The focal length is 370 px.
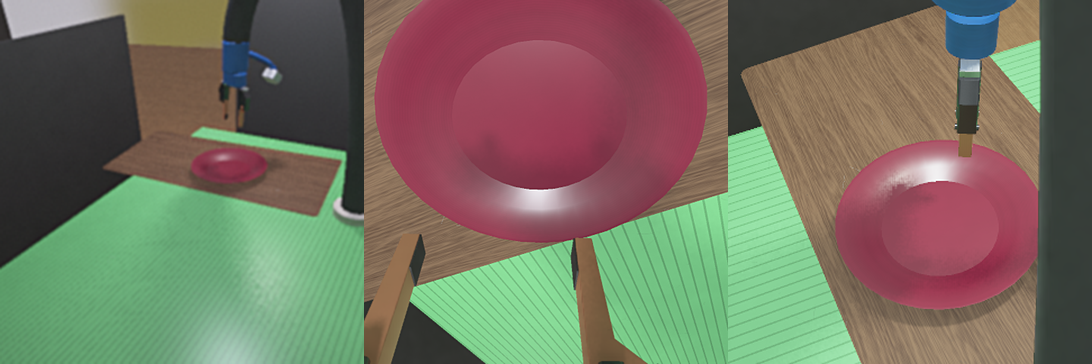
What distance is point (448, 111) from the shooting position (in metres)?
0.236

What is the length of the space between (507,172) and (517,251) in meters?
0.099

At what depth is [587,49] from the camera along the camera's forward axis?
0.211 meters

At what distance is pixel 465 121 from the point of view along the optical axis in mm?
243

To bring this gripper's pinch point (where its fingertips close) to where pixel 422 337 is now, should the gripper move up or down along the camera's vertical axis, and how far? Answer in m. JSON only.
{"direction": "down", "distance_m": 0.328}

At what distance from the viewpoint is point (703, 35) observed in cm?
21.2

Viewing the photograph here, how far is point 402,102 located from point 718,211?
25.3 centimetres

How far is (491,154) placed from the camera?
261 millimetres

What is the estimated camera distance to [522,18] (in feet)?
0.638

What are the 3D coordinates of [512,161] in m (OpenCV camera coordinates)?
(-0.024, -0.015, 0.265)

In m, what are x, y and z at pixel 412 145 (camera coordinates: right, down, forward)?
(-0.088, -0.024, 0.242)

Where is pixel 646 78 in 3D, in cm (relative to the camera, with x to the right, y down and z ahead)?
(5.8, -6.0, 21.8)

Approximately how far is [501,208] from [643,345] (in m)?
0.302

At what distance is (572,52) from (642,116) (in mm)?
62

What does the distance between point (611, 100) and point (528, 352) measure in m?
0.377

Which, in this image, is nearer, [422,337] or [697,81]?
[697,81]

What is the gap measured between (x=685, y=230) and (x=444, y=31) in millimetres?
247

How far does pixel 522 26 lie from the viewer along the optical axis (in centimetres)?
19.9

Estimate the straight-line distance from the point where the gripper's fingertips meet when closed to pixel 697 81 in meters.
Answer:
0.147

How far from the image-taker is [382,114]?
0.220m

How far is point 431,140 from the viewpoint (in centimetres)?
24.5
